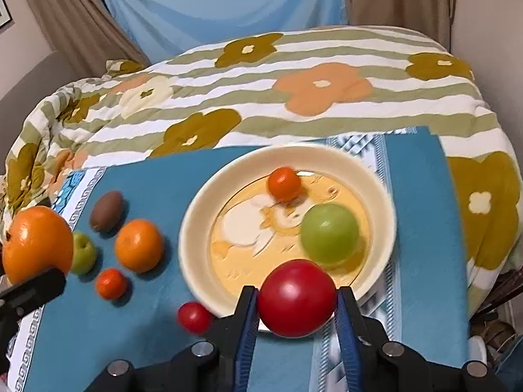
- If the robot picked up the red tomato near (297, 298), would it need to carry it left or right to reach the orange near (138, 246)?
- left
- To get to the plate near (326, 160) in this view, which way must the green apple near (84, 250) slide, left or right?
- right
- Robot gripper fingers open to 2 cm: is the red tomato near (297, 298) narrow enough to fit between them? Reply YES or NO.
- NO
